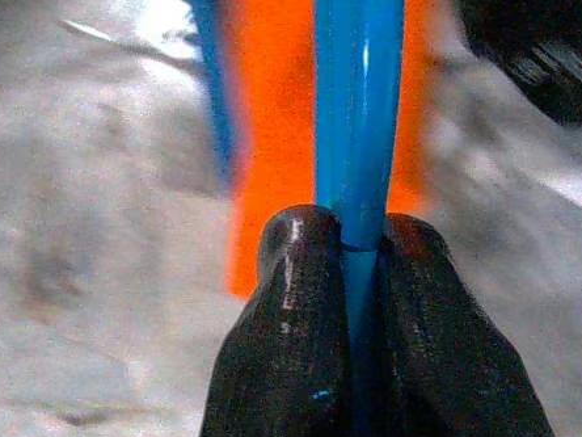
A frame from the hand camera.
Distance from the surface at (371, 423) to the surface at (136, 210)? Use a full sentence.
The segment joining the surface at (136, 210) and the surface at (371, 423) has a length of 1124 mm.

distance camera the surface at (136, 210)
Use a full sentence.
From where the picture was taken, the surface at (136, 210) is about 1147 mm away.

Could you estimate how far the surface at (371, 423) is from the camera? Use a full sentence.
The image puts the surface at (371, 423) at a depth of 76 mm.

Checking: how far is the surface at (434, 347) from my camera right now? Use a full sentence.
Measured from the camera, the surface at (434, 347) is 64 mm away.

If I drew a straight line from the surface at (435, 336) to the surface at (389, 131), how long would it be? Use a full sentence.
The straight-line distance between the surface at (435, 336) and the surface at (389, 131) is 30 mm.

